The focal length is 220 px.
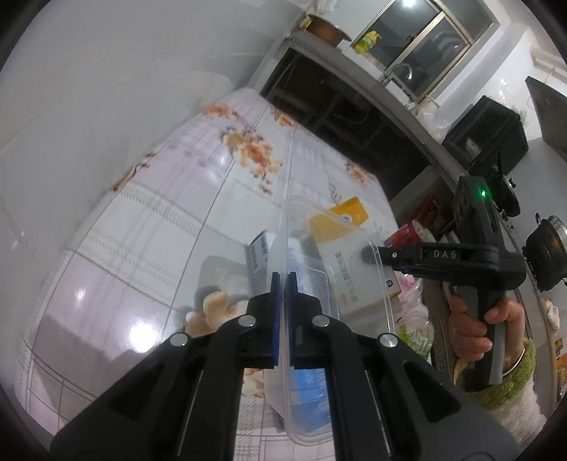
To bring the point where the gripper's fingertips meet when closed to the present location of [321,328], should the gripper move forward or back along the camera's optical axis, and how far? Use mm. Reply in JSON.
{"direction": "back", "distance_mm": 55}

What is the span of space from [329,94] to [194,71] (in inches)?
48.83

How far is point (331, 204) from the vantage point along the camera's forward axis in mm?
420

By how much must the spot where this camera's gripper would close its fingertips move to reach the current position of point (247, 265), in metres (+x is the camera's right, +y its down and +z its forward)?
(-0.039, 0.007, 0.099)

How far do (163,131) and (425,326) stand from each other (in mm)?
467

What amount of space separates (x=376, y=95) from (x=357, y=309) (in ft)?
3.549

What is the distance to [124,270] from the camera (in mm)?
141

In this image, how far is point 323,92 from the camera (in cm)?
125.3

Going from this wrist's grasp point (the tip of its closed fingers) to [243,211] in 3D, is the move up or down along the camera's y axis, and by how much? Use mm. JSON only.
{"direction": "up", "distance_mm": 54}

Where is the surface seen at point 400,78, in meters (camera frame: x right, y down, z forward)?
(0.927, -1.175, 1.255)

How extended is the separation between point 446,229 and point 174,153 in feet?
4.564

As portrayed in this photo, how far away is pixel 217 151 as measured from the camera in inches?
11.86

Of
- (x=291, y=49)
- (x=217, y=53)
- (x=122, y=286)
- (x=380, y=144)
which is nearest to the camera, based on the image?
(x=122, y=286)

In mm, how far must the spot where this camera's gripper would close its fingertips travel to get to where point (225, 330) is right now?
63

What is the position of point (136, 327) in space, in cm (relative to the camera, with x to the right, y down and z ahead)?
(-11.2, 7.6, 12.4)

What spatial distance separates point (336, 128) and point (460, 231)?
131.4cm

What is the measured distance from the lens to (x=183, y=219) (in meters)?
0.208

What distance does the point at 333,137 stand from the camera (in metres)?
1.370

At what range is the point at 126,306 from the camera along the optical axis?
127 millimetres

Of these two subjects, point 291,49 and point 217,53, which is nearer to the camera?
point 217,53

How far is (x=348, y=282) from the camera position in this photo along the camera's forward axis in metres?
0.187

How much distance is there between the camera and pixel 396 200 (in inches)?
45.54

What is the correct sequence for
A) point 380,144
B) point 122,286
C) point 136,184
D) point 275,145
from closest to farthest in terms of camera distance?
point 122,286 < point 136,184 < point 275,145 < point 380,144

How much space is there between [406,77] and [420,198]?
109.5 cm

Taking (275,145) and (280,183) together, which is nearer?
(280,183)

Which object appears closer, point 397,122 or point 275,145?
point 275,145

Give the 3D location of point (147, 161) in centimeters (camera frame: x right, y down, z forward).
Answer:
(-16.3, -7.8, 21.5)
